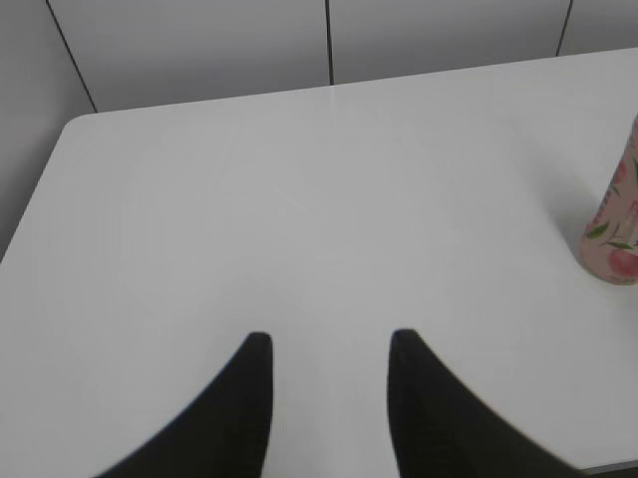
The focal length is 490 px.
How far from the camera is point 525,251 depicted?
48.1 centimetres

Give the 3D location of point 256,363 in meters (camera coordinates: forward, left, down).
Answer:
(0.099, 0.013, 0.028)

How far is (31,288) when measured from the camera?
479 millimetres

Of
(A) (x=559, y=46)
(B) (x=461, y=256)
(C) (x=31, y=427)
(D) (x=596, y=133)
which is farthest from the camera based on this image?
(A) (x=559, y=46)

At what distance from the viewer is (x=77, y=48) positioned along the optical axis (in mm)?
737

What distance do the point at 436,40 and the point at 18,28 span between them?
1.957ft

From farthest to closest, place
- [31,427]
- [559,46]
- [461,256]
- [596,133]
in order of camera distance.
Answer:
[559,46] → [596,133] → [461,256] → [31,427]

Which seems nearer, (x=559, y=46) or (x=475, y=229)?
(x=475, y=229)

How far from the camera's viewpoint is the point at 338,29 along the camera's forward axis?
75.5cm

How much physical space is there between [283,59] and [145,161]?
0.290m

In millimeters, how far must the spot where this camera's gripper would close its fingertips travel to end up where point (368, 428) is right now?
277

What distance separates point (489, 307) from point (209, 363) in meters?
0.249

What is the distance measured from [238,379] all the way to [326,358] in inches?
12.95

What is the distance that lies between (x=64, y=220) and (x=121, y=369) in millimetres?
214

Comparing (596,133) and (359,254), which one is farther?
(596,133)

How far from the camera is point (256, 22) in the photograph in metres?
0.731

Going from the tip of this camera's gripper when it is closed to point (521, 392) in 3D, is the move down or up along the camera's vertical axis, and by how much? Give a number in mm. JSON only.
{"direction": "down", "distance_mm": 96}

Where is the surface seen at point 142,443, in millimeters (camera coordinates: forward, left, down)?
(369, 132, 165)

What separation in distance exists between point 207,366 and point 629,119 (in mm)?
585

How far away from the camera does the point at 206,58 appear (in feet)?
2.493

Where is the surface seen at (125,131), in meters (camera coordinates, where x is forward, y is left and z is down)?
(0.660, 0.260, -0.121)

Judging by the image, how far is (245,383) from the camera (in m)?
0.091

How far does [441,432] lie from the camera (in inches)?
3.05

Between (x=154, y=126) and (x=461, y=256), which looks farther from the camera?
(x=154, y=126)

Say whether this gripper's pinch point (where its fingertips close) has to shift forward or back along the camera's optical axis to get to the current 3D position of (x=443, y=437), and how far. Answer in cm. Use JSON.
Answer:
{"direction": "back", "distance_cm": 4.4}

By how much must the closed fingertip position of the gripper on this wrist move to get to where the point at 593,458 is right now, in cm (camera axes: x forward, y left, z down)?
(22.6, -18.9, 13.0)

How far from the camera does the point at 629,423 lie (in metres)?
0.361
